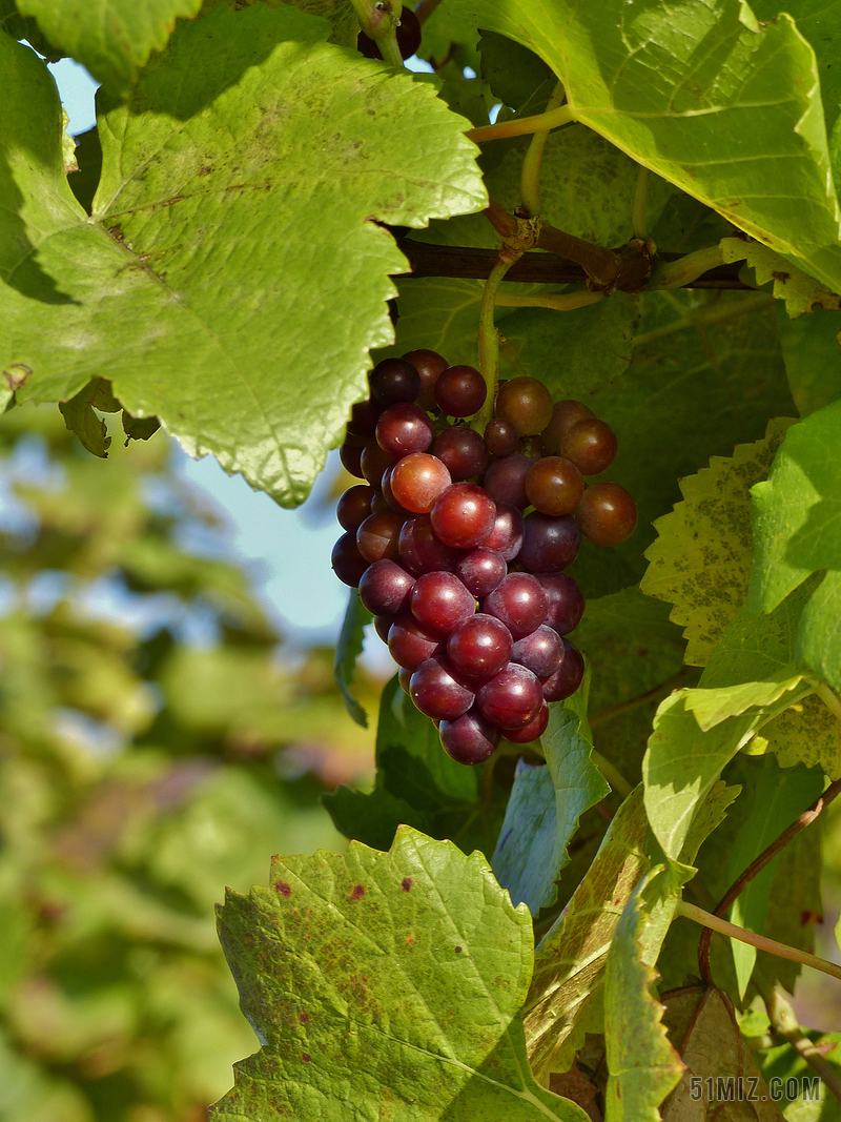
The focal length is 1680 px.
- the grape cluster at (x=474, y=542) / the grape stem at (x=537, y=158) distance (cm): 9.3
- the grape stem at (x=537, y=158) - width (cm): 0.4
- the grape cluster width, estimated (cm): 7.1
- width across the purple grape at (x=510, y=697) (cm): 1.4
